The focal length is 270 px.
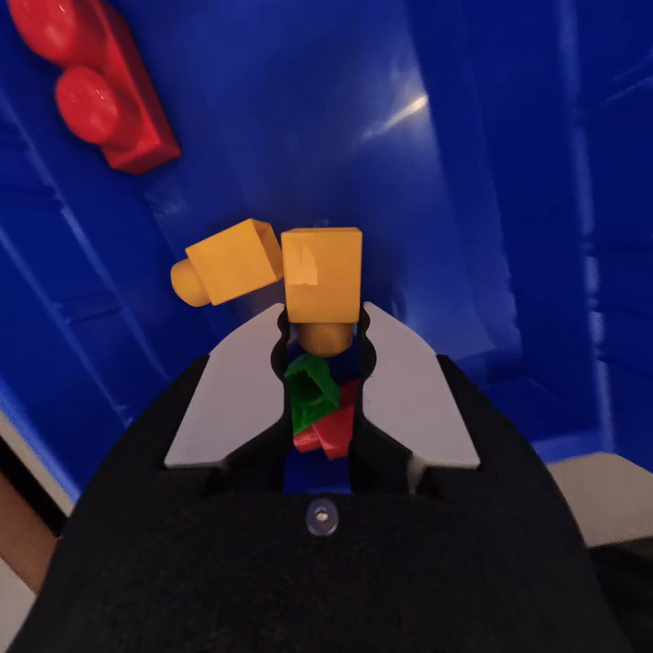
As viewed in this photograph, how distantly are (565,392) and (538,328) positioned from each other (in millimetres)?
36

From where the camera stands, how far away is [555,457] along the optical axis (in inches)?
5.31

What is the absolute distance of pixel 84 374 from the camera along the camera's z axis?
0.352ft

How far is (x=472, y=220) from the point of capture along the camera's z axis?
0.151 metres

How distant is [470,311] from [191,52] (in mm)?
203

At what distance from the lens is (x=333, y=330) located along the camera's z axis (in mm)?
123

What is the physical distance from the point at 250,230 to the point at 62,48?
9.9 centimetres

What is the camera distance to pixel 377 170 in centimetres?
14.8

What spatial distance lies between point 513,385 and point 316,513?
170 millimetres

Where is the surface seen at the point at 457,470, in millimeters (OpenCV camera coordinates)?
(29, 32, 60)

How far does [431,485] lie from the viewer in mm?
60

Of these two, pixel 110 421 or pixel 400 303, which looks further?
pixel 400 303

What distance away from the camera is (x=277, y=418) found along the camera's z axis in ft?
0.233

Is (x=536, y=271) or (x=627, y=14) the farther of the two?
(x=536, y=271)

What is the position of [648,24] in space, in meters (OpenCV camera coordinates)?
(0.082, -0.077, 0.069)

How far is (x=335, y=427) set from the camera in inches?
6.33

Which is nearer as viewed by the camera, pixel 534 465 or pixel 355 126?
pixel 534 465
